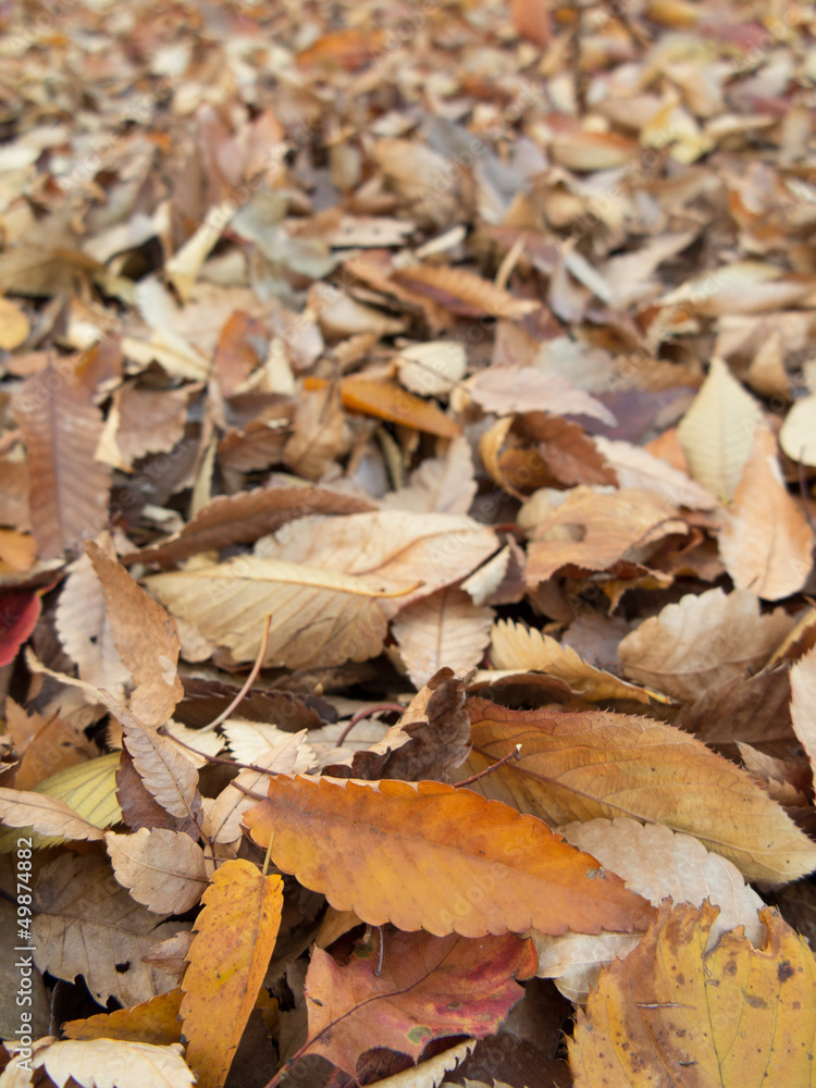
Query: Along the viewing direction, how far away is the cream colored leaf seen at (292, 605)?
A) 0.154 metres
B) 0.235 metres
Result: A) 0.154 metres
Query: Along the viewing direction, how far away is the thin stick seen at (248, 679)?
A) 0.377 metres
B) 0.149 metres
C) 0.237 metres
Result: B) 0.149 metres
Query: Along the viewing direction, how far away is the point at (751, 490)?
A) 0.175 metres
B) 0.090 metres
Result: A) 0.175 metres
Query: Along the viewing direction, how far away is the point at (455, 485)?
A) 0.265 metres
B) 0.179 metres
C) 0.121 metres
Result: B) 0.179 metres
Query: Along the viewing direction, how far away is the point at (551, 464)?
A) 0.181 metres
B) 0.087 metres
Result: A) 0.181 metres
